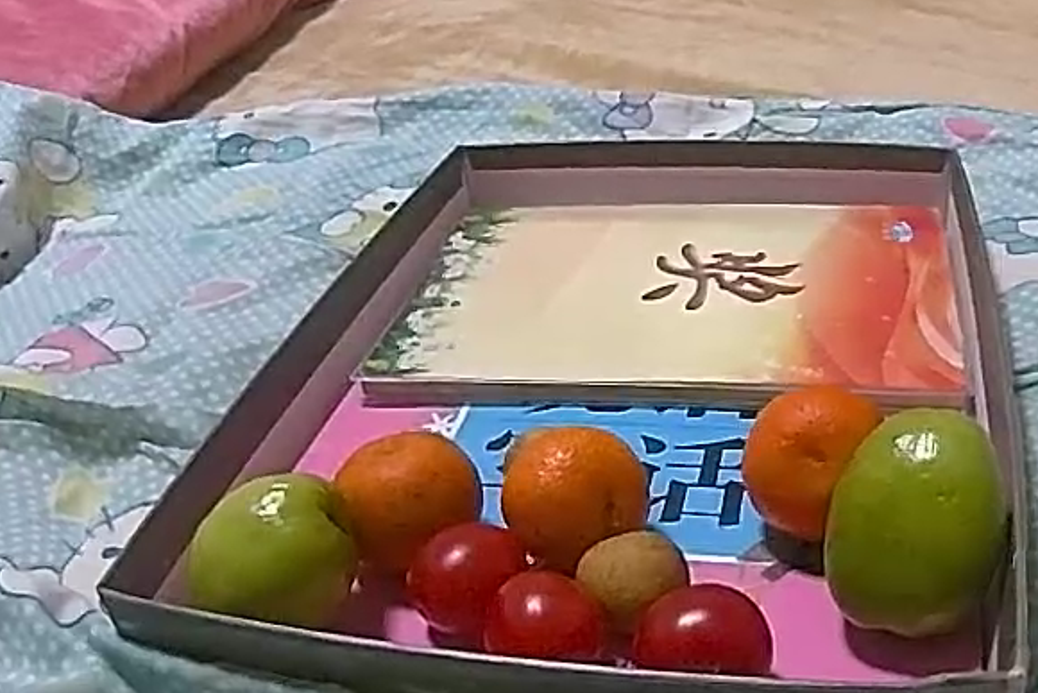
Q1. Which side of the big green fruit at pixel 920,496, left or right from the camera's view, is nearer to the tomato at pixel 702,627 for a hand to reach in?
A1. Left.

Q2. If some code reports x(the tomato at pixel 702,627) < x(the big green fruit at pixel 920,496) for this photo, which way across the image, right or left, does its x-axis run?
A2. Right.

